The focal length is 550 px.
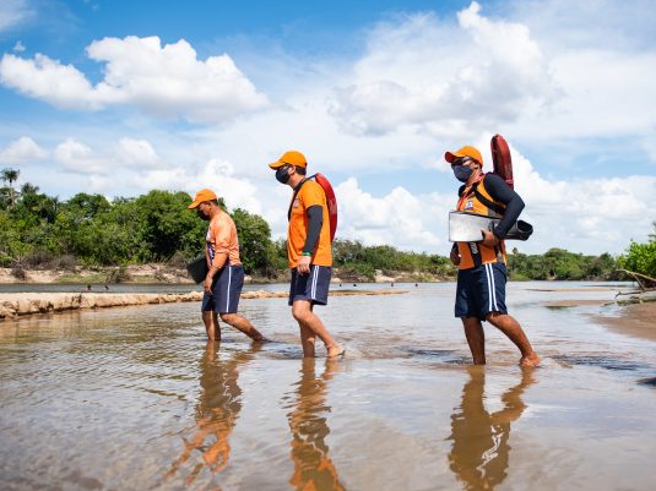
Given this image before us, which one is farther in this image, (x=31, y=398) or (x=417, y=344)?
(x=417, y=344)

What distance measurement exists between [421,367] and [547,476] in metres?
2.67

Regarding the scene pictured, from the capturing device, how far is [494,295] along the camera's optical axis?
4.54 meters

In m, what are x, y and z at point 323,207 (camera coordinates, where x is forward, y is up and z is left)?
(5.53, 0.38, 0.04)

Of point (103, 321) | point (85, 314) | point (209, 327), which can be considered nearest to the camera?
point (209, 327)

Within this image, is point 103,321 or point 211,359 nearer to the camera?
point 211,359

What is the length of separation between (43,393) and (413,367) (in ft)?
8.95

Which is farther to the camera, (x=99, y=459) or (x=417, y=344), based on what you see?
(x=417, y=344)

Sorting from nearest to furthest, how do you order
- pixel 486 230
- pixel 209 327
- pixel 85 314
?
pixel 486 230 < pixel 209 327 < pixel 85 314

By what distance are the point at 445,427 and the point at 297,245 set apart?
322 cm

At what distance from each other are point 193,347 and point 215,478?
14.2ft

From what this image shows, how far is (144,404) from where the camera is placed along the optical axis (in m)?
3.31

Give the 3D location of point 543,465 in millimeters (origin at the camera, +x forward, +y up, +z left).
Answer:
(2094, -861, -842)

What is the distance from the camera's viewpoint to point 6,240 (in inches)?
2060

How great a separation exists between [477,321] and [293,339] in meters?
3.21

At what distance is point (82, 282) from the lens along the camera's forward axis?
172 ft

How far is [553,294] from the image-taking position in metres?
33.2

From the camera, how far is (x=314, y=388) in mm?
3724

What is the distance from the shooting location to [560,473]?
6.60 ft

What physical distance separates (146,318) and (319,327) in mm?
5932

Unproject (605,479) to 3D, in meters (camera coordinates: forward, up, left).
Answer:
(1.93, -0.85, -1.00)

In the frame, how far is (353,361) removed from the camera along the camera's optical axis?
5.08 meters

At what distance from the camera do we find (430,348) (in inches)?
251
